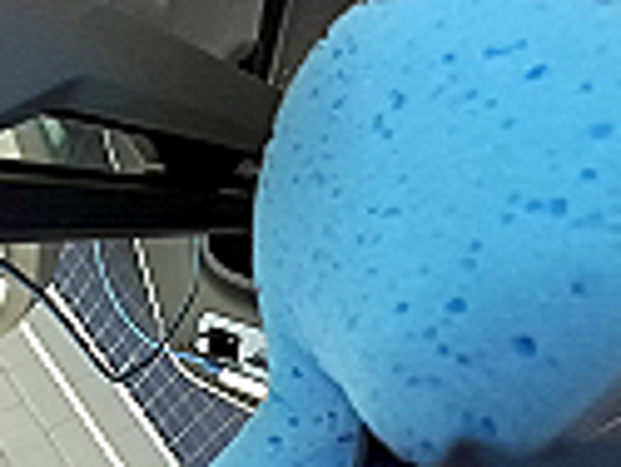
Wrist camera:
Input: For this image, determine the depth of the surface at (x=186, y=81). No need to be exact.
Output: It's 160 millimeters away.
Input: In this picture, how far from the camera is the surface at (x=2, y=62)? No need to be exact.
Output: The camera is 114 millimeters from the surface at (x=2, y=62).
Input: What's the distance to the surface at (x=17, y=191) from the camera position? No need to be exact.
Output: 134 millimeters.
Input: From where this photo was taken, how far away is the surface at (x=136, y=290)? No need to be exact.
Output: Approximately 938 millimeters.
